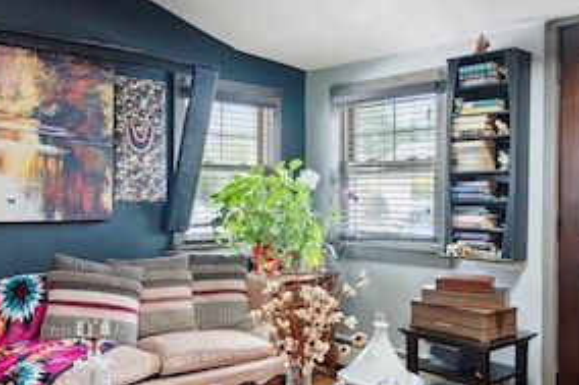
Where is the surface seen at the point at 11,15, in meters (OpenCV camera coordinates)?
(-1.46, -0.93, 2.90)

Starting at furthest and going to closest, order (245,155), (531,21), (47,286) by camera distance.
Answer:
(245,155) → (531,21) → (47,286)

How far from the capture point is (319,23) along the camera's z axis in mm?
3614

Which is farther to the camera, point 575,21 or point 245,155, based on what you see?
point 245,155

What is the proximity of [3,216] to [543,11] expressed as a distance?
293cm

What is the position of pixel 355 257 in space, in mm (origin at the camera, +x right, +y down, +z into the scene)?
(421, 444, 4160)

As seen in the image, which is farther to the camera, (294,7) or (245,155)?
(245,155)

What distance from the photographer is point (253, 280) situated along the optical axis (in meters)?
3.49

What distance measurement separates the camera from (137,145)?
11.3ft

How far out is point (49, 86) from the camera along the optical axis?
301cm

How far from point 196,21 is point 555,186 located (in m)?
2.25

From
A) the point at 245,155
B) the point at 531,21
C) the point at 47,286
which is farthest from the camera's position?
the point at 245,155

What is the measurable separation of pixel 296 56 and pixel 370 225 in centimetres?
126

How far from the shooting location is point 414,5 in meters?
3.30

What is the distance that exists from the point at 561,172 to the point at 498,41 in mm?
796

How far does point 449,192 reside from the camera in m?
3.58

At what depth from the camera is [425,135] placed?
12.8 feet

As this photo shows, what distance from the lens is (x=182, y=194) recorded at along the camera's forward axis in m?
3.58

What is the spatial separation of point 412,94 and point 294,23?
891 mm

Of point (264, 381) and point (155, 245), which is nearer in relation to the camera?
point (264, 381)

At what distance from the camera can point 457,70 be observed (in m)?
3.49

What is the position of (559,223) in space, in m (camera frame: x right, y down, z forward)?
(1.36, 0.16, 3.30)

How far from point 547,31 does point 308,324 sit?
7.35 feet
